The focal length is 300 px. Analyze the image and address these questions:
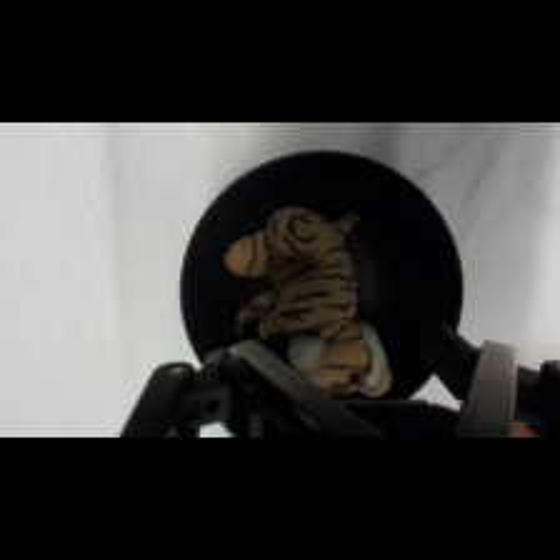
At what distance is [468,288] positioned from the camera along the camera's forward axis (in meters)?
0.241

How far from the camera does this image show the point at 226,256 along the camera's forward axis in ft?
0.708

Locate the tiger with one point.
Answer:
(306, 293)

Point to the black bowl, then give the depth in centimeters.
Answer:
(413,251), 20.7 centimeters

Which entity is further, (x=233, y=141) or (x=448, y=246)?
(x=233, y=141)

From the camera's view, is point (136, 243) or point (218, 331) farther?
point (136, 243)

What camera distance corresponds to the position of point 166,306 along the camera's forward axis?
25.4 centimetres

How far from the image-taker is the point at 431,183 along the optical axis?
231 millimetres

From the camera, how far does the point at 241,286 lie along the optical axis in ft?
0.766

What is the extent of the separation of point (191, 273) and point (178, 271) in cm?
6.5

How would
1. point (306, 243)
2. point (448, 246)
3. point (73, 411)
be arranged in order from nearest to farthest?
point (448, 246) → point (306, 243) → point (73, 411)

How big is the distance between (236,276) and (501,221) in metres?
0.208

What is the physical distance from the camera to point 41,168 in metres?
0.242

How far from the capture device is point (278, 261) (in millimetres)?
218

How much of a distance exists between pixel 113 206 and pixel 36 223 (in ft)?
0.223

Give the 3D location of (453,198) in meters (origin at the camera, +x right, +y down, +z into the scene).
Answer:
(0.132, -0.065, 0.232)

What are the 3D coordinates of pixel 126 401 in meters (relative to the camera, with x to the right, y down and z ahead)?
(-0.138, 0.105, 0.269)

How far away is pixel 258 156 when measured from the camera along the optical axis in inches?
9.19

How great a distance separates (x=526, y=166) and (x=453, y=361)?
19.7cm
